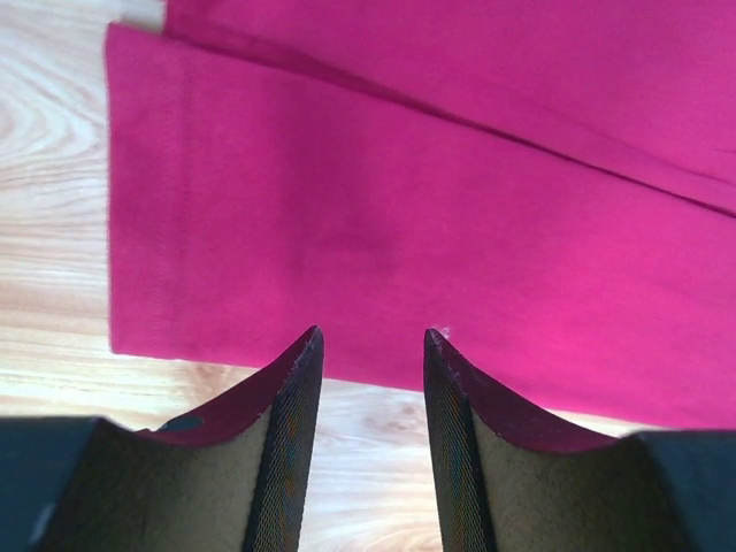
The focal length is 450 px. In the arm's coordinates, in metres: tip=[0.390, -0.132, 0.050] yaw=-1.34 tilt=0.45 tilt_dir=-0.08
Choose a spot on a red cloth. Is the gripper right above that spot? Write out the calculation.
Red cloth: at (507, 175)
Spot straight below the gripper: (360, 294)
Gap right in the picture ≈ 0.054 m
Gap up in the picture ≈ 0.047 m
Picture right, in the arm's axes = (cos(yaw), sin(yaw)) = (cos(-1.34), sin(-1.34)) = (0.229, -0.973)
Picture up, in the arm's axes = (-sin(yaw), cos(yaw)) = (0.973, 0.229)
Move = gap right · picture right + gap up · picture up = 0.054 · (0.229, -0.973) + 0.047 · (0.973, 0.229) = (0.058, -0.042) m
Target = tip + move = (0.390, -0.132) + (0.058, -0.042) = (0.448, -0.174) m
Length of the move = √(0.058² + (-0.042)²) = 0.072 m
Lined up (within 0.02 m)? 0.072 ≥ 0.02, so no
